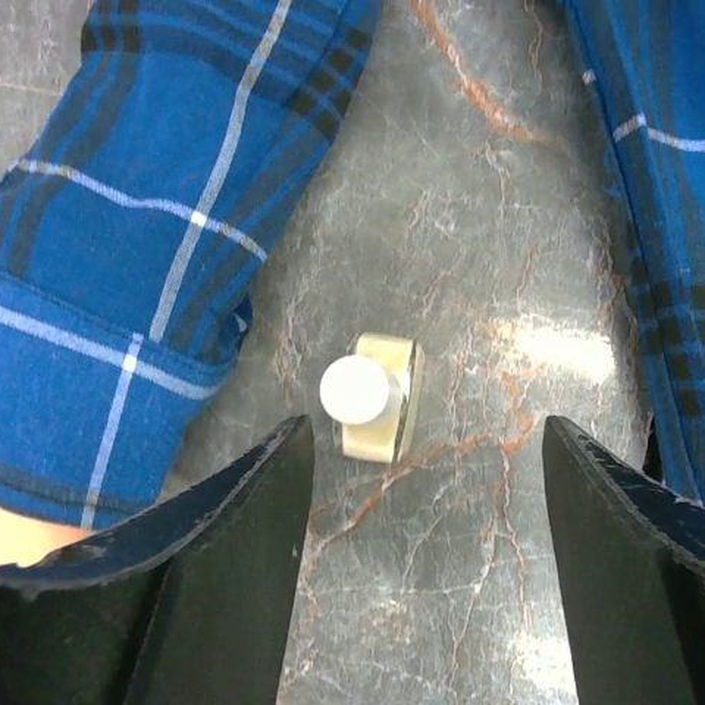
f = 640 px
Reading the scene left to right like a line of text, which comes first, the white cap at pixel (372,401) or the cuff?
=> The cuff
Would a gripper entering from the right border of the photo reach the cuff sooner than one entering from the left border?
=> No
